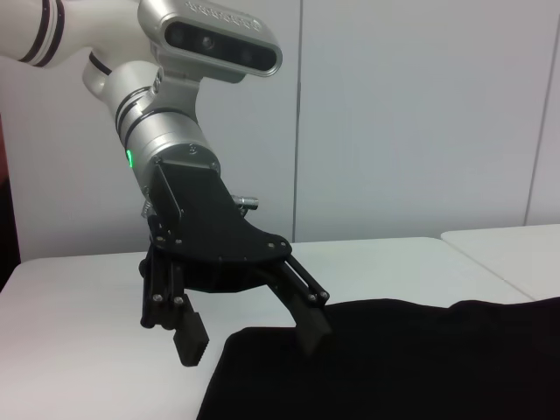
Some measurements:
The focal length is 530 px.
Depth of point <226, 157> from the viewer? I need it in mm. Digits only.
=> 819
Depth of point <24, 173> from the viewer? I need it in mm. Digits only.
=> 767
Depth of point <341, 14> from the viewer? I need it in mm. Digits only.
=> 765
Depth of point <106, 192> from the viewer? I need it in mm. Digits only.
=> 797
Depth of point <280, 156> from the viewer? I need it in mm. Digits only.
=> 829
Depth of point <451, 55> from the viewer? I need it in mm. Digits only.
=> 804
